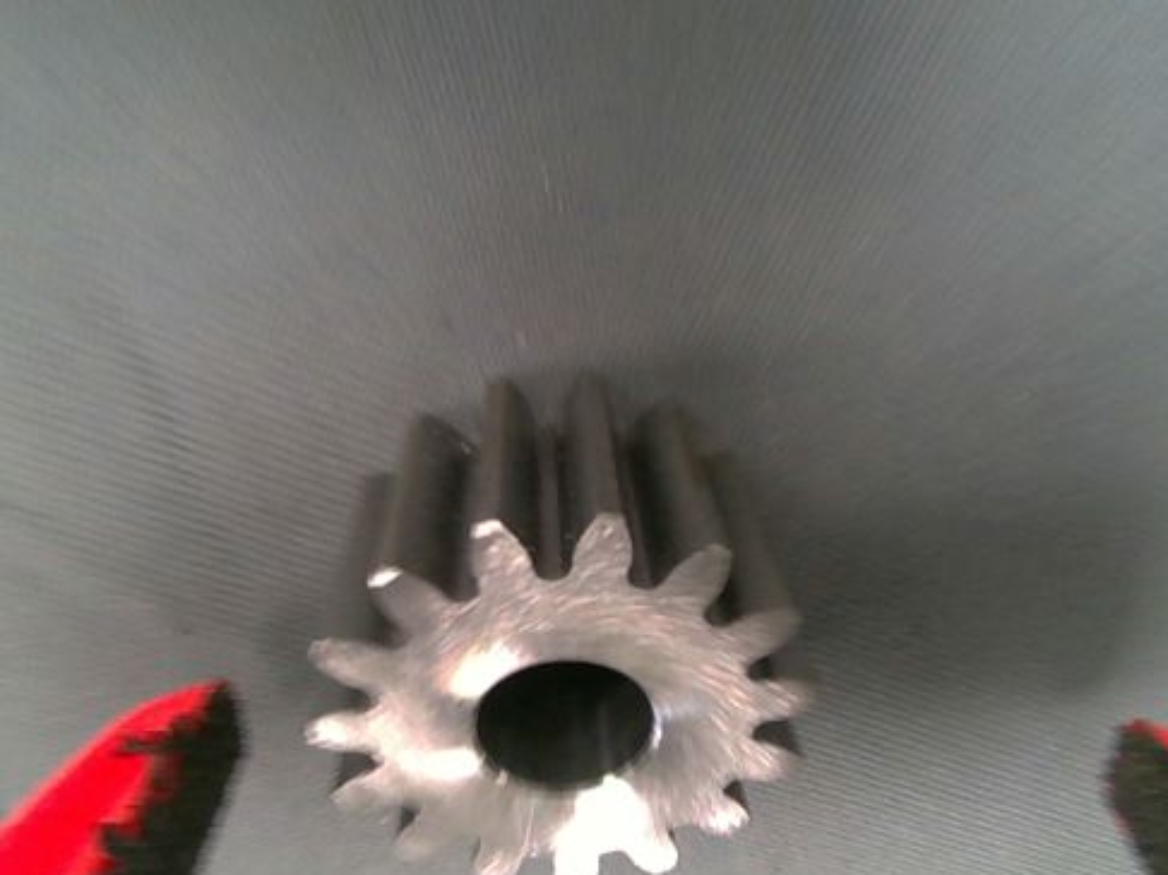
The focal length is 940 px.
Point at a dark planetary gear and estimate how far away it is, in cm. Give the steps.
Position in the image: (558, 705)
Edges: (475, 873), (683, 418)
Apparent size = sqrt((683 - 475)^2 + (873 - 418)^2) = 500 px
Actual size: about 4.5 cm
Depth = focal length * actual size / apparent size = 940 * 4.5 / 500 = 8.5 cm
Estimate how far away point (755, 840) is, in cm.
12.5
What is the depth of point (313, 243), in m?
0.079
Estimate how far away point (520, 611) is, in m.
0.070
